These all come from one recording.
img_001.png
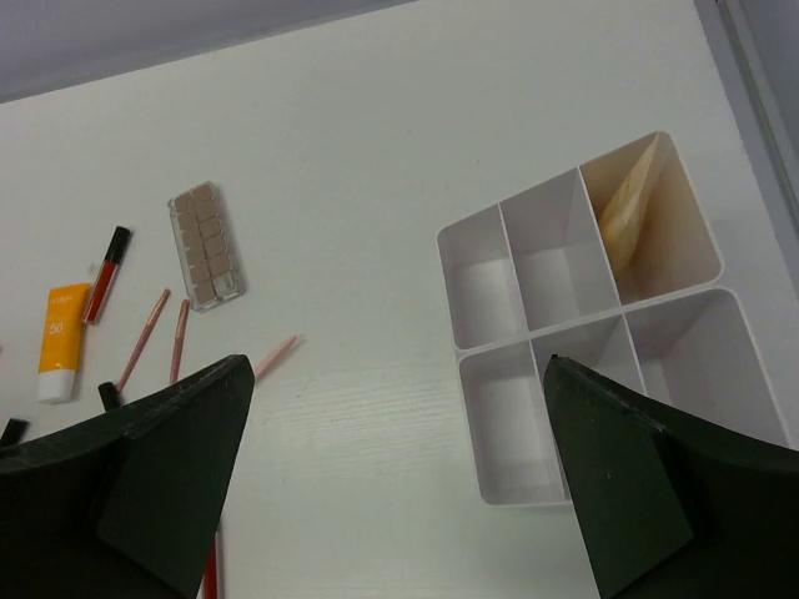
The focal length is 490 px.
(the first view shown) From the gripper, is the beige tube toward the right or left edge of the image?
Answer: right
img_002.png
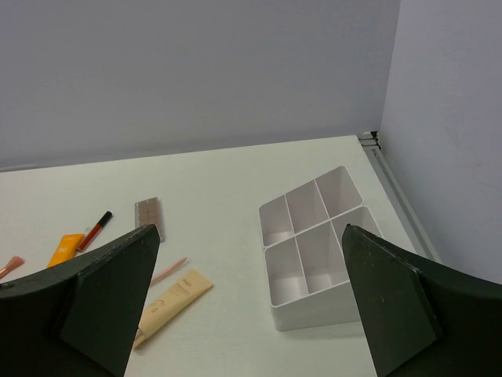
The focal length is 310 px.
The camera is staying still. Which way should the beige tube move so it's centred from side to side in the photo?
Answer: right
